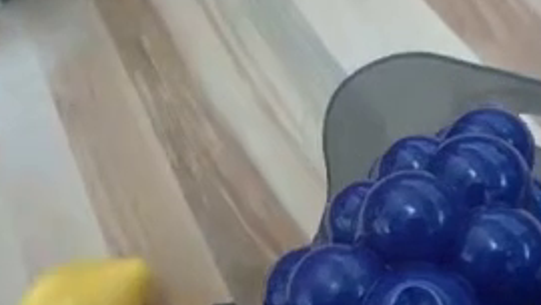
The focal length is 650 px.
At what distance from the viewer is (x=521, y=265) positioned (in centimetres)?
8.5

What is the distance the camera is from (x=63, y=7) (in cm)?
38.8

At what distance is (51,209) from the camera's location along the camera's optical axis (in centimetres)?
32.3

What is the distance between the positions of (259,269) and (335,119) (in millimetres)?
99

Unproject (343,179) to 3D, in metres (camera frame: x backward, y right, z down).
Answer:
(-0.180, 0.021, 0.008)

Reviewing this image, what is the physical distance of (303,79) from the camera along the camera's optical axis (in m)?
0.28

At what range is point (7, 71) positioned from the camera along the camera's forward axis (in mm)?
387

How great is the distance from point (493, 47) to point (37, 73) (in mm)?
247

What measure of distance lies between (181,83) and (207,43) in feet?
0.08

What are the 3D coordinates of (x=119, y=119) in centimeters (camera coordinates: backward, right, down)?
(-32.7, -7.3, -1.5)

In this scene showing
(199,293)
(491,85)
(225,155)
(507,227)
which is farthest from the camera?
(225,155)

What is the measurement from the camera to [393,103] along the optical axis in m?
0.17

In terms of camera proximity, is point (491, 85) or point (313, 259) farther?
point (491, 85)

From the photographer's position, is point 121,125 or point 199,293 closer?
point 199,293

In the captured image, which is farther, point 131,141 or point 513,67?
point 131,141

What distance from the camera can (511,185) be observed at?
0.10 meters

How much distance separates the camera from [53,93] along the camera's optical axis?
0.36 meters

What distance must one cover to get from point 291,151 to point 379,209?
181 millimetres

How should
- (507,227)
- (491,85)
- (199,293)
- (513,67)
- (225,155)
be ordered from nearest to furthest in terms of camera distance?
(507,227) → (491,85) → (513,67) → (199,293) → (225,155)

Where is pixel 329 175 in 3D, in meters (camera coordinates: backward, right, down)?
(-0.180, 0.017, 0.007)

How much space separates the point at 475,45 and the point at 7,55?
0.887 ft

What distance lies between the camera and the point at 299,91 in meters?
0.28

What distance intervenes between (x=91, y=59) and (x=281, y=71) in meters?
0.12
